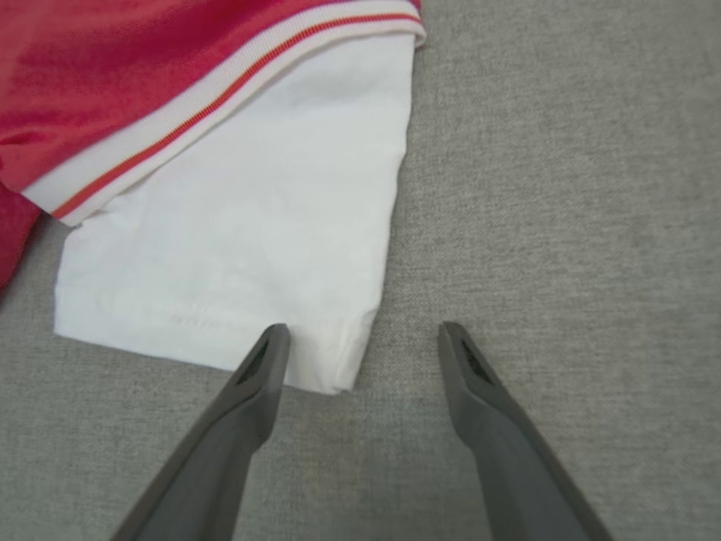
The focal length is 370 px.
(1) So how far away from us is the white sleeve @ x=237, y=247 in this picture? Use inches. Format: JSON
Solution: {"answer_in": 4.5}
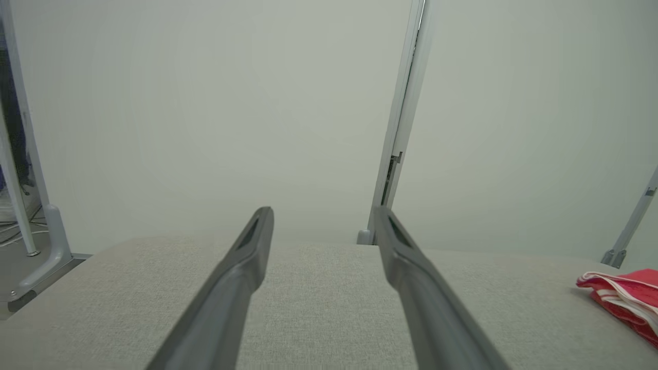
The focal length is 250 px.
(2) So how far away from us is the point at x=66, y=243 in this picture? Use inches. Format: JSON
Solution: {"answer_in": 29.2}
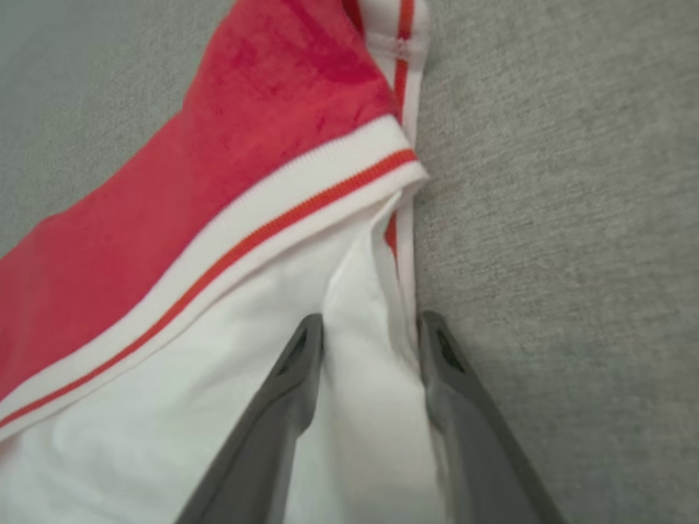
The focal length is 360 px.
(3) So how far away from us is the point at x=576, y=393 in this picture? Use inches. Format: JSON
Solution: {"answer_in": 2.7}
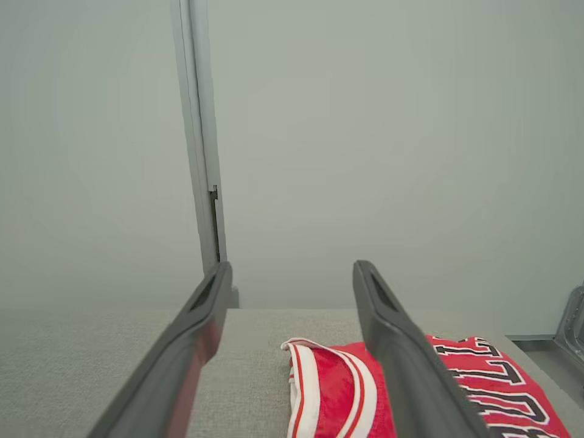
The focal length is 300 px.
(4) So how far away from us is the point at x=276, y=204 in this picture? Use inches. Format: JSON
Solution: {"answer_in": 28.3}
